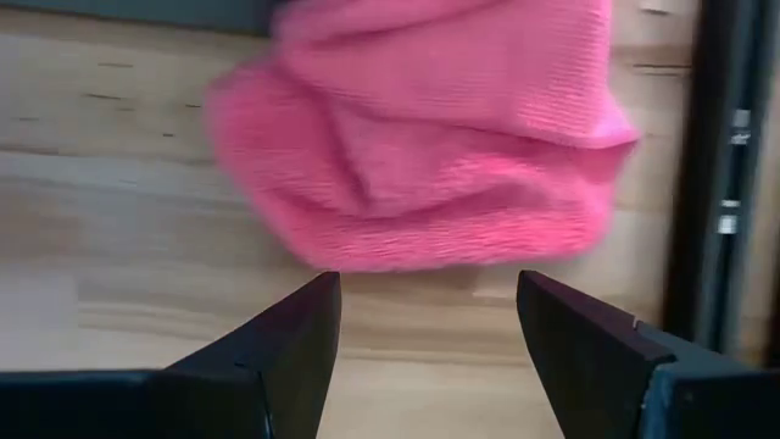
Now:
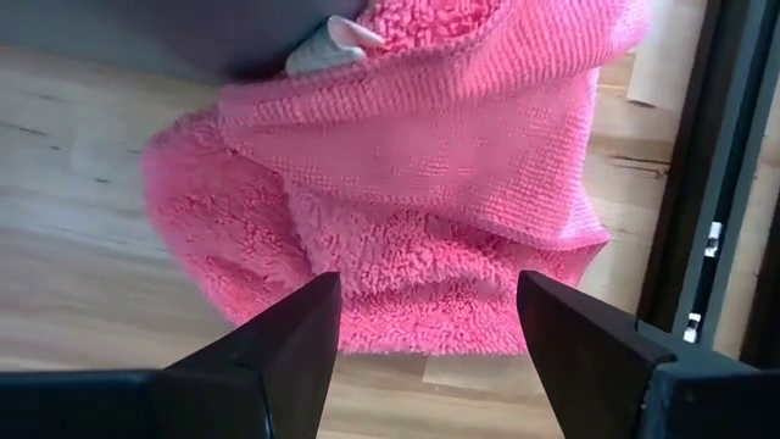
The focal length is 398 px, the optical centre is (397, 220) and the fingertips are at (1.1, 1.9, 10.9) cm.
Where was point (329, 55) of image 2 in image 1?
out of view
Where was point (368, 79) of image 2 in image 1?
out of view
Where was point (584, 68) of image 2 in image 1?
out of view
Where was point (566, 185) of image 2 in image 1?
[593, 82]
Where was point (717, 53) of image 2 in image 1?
out of view
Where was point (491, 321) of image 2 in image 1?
[537, 227]
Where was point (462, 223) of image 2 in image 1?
[498, 132]
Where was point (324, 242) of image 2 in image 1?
[374, 162]
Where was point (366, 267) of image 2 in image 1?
[414, 183]
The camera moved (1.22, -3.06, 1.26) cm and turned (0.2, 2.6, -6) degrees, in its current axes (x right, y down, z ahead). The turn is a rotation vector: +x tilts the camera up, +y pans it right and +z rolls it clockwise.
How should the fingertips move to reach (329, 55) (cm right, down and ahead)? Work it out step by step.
Match in image 1: out of view, so can't triangulate
Estimated depth: about 9.2 cm
Right of the camera = (x - centre x) * depth / focal length = (329 - 397) * 9.2 / 398 = -1.6 cm
Down from the camera = (y - centre y) * depth / focal length = (55 - 220) * 9.2 / 398 = -3.8 cm
From the fingertips = (right, down, depth) - fingertips = (-1.6, -3.8, 9.2) - (1.1, 1.9, 10.9) = (-2.7, -5.7, -1.7) cm
Between the fingers? no
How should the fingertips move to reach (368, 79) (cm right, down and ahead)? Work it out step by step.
Match in image 1: out of view, so can't triangulate
Estimated depth: about 9.8 cm
Right of the camera = (x - centre x) * depth / focal length = (368 - 397) * 9.8 / 398 = -0.7 cm
Down from the camera = (y - centre y) * depth / focal length = (79 - 220) * 9.8 / 398 = -3.5 cm
From the fingertips = (right, down, depth) - fingertips = (-0.7, -3.5, 9.8) - (1.1, 1.9, 10.9) = (-1.8, -5.4, -1.1) cm
Between the fingers? no
